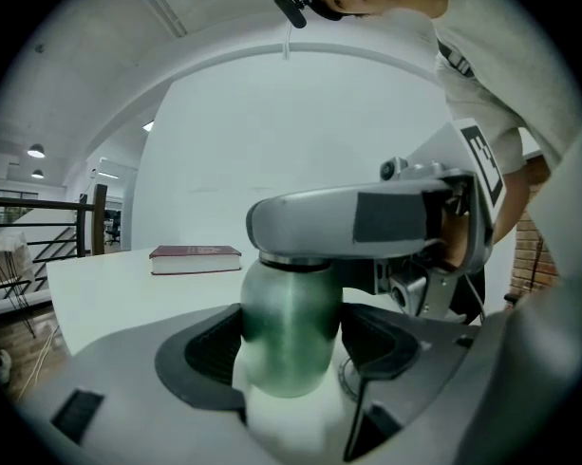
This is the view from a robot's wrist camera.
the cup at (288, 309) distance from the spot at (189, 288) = 25.8 cm.
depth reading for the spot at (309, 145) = 60.0 cm.
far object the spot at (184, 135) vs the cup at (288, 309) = The spot at (184, 135).
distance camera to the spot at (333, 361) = 10.9 cm.
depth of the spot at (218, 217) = 64.2 cm.
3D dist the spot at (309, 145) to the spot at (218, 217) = 54.4 cm.
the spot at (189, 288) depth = 22.6 cm.
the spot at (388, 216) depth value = 4.5 cm.
